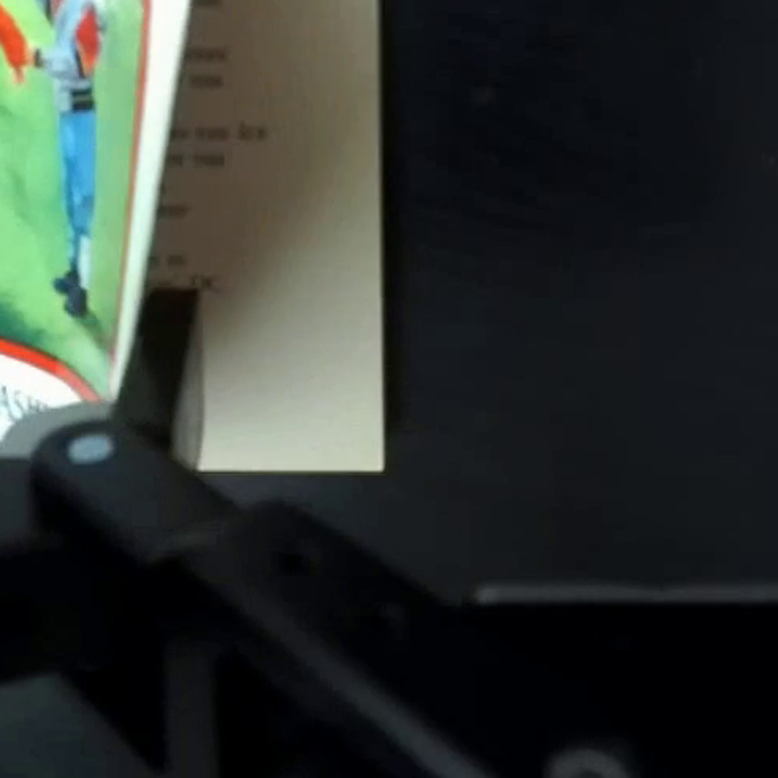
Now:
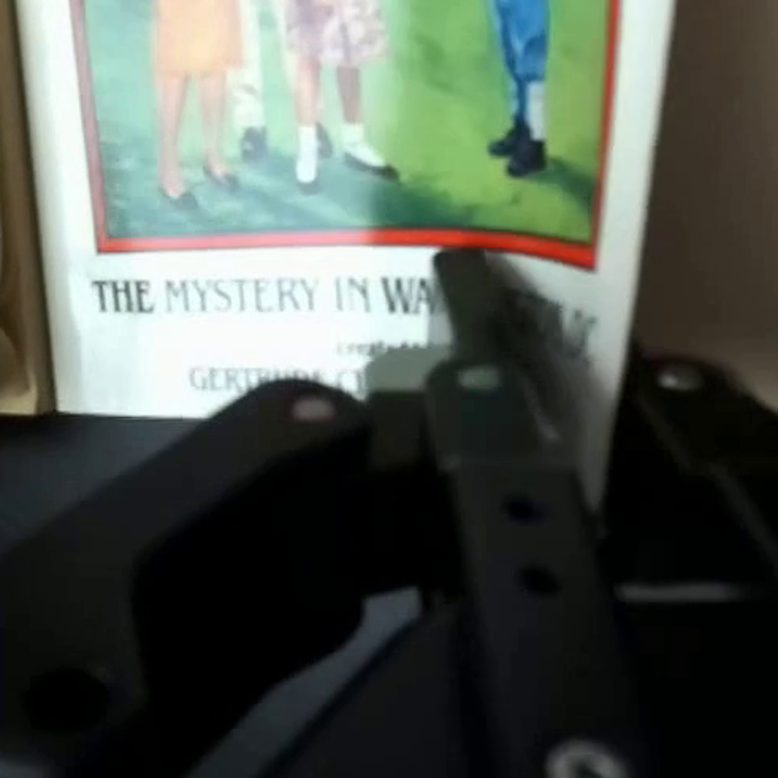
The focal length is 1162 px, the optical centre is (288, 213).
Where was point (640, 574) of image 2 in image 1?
on the gripper
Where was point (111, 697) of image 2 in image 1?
on the gripper
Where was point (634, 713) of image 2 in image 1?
on the gripper
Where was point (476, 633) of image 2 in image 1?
on the gripper
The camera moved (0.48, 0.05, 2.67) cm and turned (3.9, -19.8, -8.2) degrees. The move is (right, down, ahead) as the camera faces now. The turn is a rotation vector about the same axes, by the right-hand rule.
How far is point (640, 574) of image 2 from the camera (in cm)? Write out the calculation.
In image 1: it moves with the camera, so can't triangulate
Depth by eye ≈ 12.7 cm
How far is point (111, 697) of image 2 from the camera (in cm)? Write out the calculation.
In image 1: it moves with the camera, so can't triangulate
Depth by eye ≈ 8.6 cm
